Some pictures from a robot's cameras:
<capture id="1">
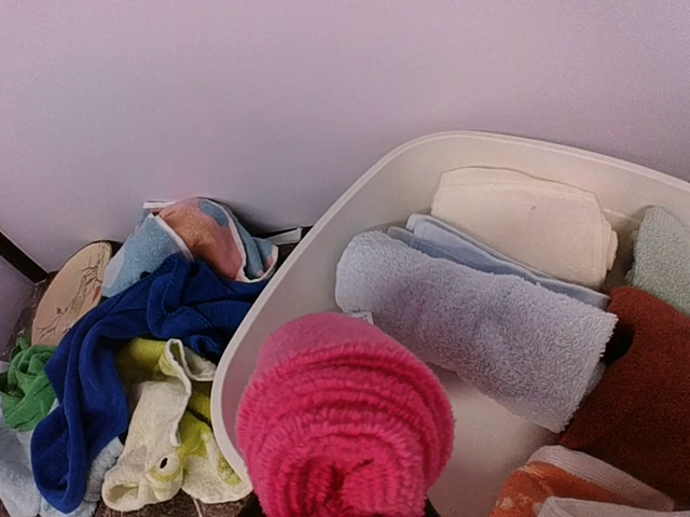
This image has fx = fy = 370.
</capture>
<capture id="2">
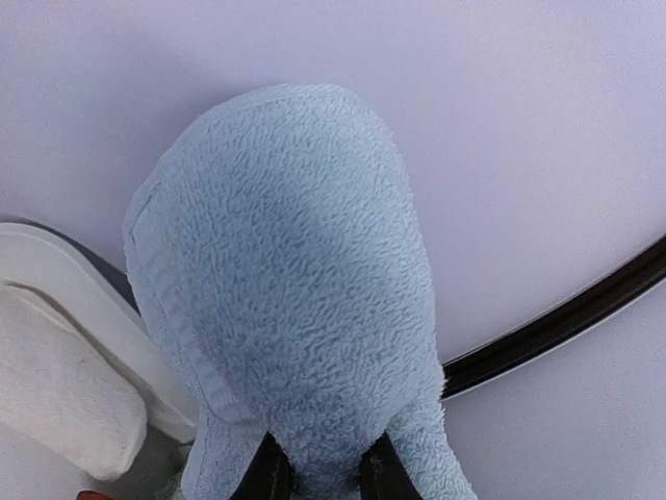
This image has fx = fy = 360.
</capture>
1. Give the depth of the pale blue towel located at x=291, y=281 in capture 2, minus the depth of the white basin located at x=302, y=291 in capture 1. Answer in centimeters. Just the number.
-16.0
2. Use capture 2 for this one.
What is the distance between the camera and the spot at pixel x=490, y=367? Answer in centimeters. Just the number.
36.2
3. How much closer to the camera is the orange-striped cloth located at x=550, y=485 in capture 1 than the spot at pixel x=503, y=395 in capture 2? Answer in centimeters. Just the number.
21.7
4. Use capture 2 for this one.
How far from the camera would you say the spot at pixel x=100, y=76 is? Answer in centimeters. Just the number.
12.7
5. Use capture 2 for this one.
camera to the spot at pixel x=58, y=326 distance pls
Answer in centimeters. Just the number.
16.6
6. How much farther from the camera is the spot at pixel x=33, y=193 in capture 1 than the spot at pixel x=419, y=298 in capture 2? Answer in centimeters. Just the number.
33.6
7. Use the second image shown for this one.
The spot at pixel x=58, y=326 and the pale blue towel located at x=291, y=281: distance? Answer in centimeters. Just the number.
17.4
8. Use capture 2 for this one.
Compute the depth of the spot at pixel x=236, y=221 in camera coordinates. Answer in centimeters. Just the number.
8.8
